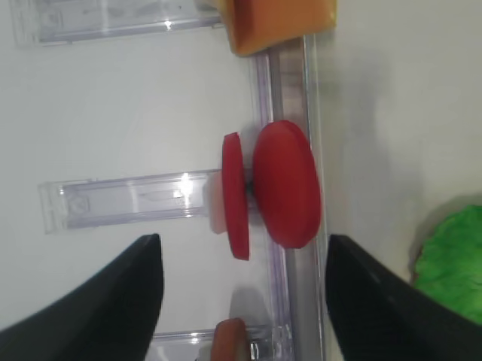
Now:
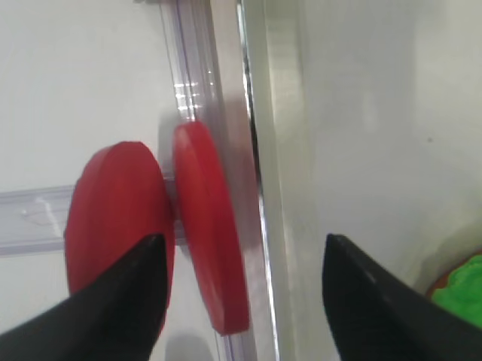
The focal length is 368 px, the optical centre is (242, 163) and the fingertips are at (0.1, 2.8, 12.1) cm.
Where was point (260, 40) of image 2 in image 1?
[313, 88]
